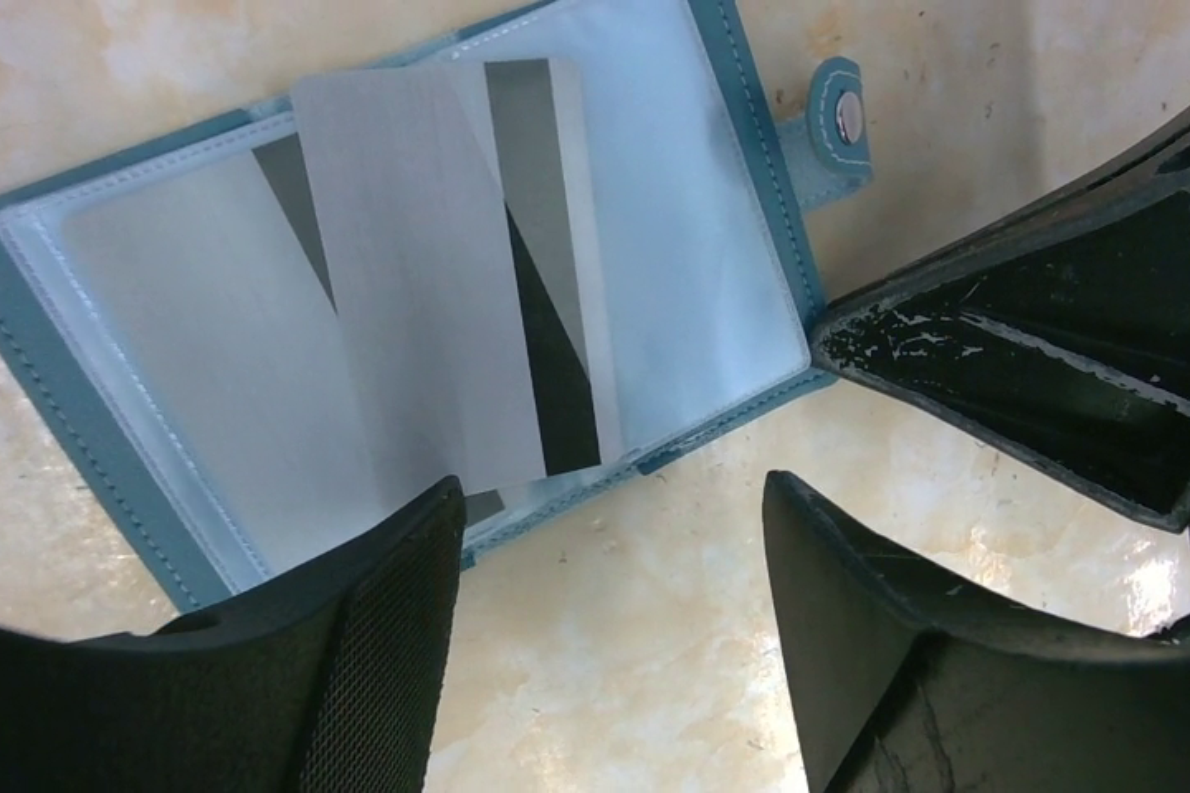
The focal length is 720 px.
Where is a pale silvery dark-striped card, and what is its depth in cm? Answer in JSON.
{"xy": [443, 147], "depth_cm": 14.0}
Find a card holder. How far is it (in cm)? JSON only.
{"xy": [166, 339], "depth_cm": 13.9}
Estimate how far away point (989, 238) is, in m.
0.14
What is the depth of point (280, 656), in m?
0.07
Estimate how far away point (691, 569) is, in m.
0.18
